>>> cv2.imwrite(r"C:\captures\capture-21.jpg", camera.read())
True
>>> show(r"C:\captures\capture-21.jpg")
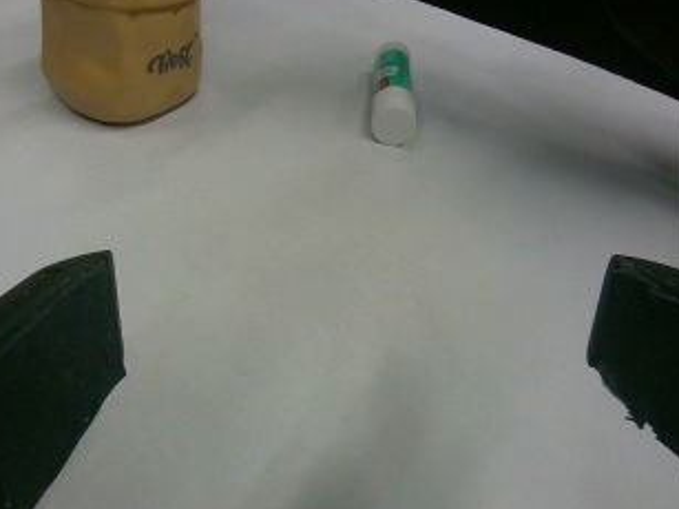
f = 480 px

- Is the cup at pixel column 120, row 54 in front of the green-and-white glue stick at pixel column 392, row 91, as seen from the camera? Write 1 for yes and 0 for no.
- 1
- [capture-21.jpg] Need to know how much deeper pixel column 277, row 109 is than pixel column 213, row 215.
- 3.0 inches.
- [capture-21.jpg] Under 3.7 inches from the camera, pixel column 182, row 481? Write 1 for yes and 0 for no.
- 0
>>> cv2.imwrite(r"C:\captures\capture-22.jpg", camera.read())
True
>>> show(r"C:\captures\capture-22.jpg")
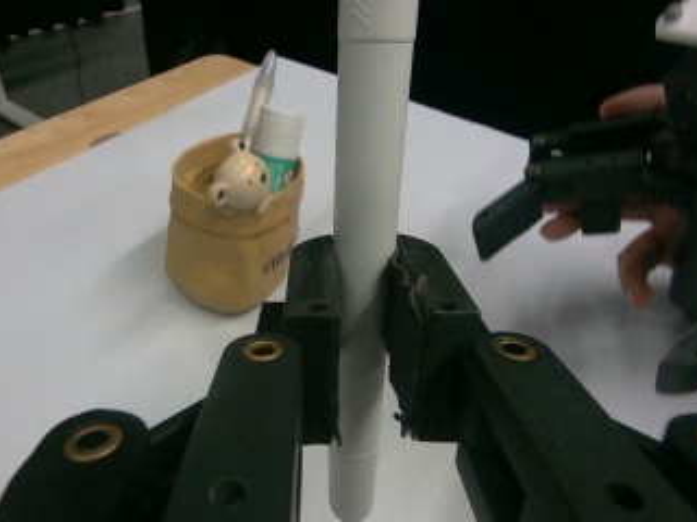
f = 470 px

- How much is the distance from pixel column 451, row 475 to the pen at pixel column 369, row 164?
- 7.6 inches.
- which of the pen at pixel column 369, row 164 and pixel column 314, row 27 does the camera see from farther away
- Pixel column 314, row 27.
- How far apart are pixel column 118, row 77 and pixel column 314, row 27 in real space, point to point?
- 46.3 inches.
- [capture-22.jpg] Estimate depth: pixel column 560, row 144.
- 9.5 inches.
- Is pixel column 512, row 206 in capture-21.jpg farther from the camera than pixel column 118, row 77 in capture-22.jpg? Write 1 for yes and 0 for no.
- 0
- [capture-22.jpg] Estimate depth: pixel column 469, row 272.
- 13.5 inches.
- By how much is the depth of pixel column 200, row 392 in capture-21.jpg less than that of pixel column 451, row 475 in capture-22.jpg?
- 2.9 inches.
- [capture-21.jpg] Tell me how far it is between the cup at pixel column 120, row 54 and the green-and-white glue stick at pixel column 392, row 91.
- 5.9 inches.
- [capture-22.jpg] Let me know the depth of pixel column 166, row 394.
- 9.3 inches.
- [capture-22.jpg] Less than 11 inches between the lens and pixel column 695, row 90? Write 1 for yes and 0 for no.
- 1
